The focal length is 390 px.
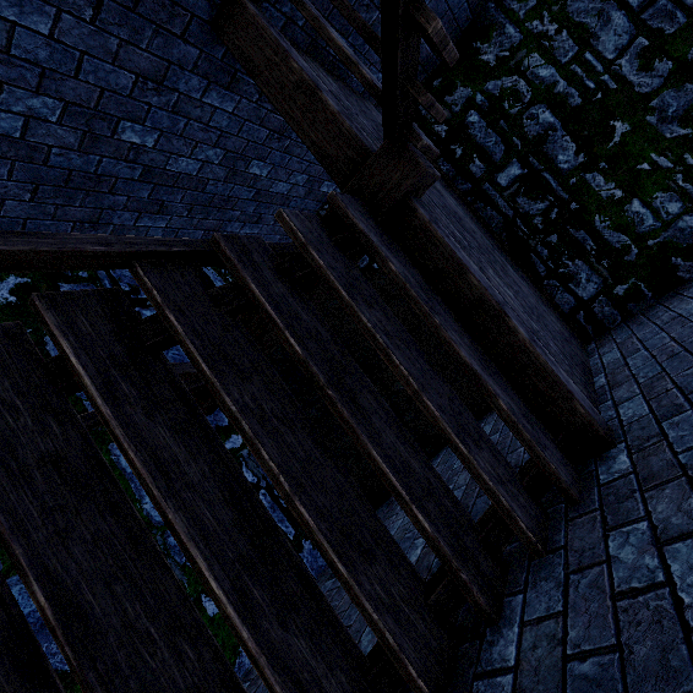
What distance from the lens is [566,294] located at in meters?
4.83

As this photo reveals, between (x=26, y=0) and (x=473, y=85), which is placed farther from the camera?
(x=473, y=85)

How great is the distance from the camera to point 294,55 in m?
2.76

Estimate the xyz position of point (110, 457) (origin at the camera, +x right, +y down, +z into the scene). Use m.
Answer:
(-1.95, 0.92, 3.36)

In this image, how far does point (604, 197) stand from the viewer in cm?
443

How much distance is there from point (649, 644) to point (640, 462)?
1029mm

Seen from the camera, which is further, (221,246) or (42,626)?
(42,626)

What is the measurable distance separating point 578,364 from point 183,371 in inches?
129

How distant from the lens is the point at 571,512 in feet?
6.38

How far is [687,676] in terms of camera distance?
979mm

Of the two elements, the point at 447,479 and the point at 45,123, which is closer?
the point at 45,123

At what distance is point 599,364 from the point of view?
376cm

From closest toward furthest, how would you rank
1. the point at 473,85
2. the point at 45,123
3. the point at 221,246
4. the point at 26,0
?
the point at 221,246 < the point at 26,0 < the point at 45,123 < the point at 473,85

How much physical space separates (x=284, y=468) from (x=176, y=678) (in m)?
0.72

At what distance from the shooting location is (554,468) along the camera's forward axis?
199 centimetres

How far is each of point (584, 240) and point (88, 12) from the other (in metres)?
5.03

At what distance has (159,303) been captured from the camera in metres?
1.72

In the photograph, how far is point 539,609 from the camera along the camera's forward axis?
5.02ft

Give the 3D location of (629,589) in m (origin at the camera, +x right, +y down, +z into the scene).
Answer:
(0.98, 0.84, 1.32)

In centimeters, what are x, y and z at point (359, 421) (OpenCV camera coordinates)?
(6, 35, 180)

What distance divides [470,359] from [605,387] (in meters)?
1.75

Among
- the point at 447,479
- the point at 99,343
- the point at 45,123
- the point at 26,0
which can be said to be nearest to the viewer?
the point at 99,343

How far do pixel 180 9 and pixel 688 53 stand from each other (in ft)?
15.9
